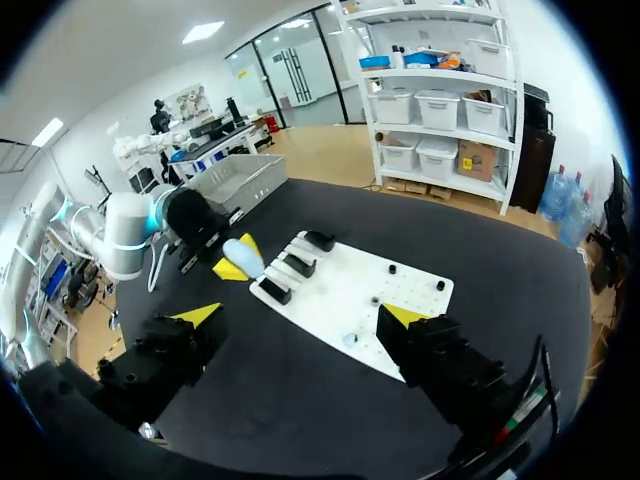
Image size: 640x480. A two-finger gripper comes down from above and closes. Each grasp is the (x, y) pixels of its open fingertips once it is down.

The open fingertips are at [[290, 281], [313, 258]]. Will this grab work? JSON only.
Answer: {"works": true}

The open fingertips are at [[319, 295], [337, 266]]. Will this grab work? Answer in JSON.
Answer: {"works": false, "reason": "misses"}

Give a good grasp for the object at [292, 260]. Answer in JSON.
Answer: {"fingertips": [[294, 279], [309, 261]]}

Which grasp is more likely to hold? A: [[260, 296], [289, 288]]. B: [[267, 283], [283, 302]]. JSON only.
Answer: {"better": "A", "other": "finger_hits_object"}

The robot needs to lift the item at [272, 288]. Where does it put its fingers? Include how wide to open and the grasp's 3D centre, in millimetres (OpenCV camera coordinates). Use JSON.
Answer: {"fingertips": [[271, 306], [287, 286]], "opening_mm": 43, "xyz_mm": [-44, 100, 322]}

